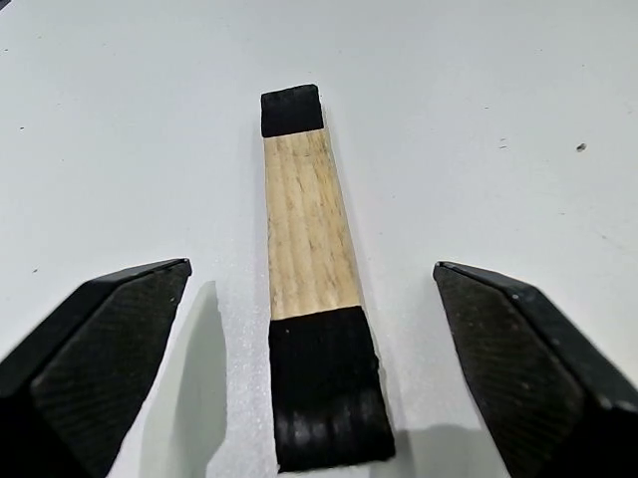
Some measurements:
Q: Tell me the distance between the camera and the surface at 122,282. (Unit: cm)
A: 7.6 cm
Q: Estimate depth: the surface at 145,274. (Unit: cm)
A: 8.2 cm
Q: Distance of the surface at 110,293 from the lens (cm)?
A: 7.7 cm
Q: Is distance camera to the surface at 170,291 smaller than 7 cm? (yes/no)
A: no
